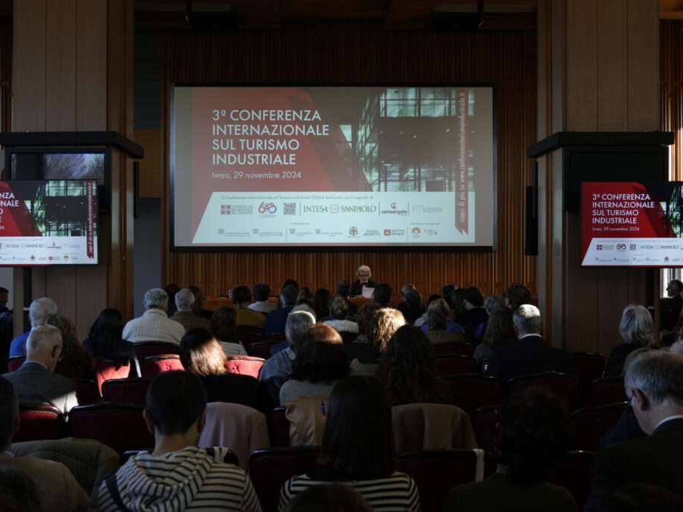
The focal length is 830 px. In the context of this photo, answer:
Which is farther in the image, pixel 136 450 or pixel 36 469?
pixel 136 450

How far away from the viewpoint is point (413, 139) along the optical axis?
13809mm

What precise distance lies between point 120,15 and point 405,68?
23.3 feet

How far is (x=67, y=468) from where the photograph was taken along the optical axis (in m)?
2.34

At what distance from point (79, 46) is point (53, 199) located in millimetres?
1591

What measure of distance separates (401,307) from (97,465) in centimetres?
641

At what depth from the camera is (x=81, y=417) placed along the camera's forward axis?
11.2ft

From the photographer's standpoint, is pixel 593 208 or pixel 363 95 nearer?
pixel 593 208

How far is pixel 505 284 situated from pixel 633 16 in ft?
24.4

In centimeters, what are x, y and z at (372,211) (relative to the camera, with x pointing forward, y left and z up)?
(1354, -51, 73)

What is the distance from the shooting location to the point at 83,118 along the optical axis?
7879 millimetres

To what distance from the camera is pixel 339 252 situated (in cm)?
1402

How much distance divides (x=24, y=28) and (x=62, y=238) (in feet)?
6.88

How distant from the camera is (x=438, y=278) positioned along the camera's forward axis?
14.6m

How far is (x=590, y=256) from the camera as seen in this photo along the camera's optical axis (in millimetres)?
7377

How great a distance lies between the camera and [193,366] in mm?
3925

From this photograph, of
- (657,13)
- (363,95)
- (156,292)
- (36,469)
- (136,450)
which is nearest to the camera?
(36,469)

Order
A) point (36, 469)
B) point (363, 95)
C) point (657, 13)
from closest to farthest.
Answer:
1. point (36, 469)
2. point (657, 13)
3. point (363, 95)

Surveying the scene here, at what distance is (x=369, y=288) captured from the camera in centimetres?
1125

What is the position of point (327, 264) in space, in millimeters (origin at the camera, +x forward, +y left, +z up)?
(14623, 251, -145)

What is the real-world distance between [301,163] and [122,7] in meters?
5.53

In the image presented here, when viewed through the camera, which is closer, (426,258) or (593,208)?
(593,208)

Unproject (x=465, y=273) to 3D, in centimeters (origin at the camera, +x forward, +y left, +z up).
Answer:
(1459, -218, -32)
